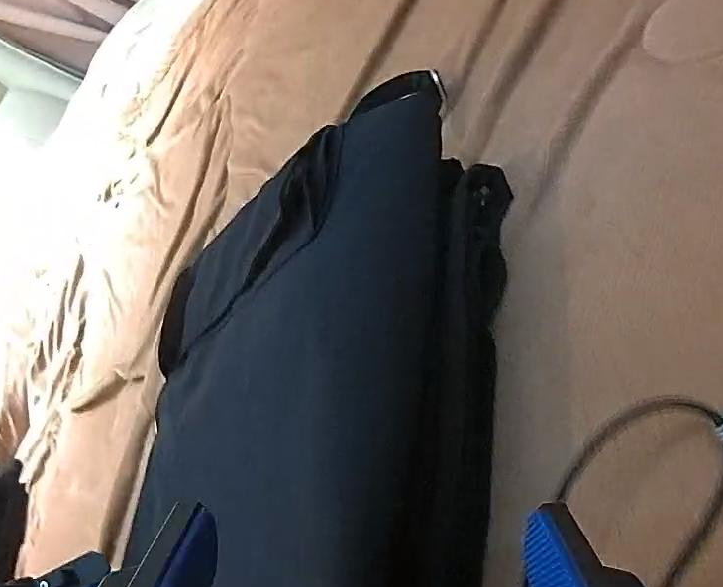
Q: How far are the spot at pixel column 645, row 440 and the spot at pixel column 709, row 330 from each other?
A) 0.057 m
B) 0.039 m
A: B) 0.039 m
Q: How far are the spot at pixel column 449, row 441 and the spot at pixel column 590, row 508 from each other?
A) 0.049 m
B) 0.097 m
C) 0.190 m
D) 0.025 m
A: A) 0.049 m
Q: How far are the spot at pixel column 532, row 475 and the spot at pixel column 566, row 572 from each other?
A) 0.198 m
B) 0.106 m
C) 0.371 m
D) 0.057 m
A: B) 0.106 m
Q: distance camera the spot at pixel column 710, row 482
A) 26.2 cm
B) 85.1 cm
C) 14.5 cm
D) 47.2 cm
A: C) 14.5 cm
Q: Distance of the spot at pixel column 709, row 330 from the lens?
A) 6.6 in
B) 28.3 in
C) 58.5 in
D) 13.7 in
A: A) 6.6 in
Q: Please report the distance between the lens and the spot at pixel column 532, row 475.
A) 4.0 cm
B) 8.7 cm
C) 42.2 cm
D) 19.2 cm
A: D) 19.2 cm
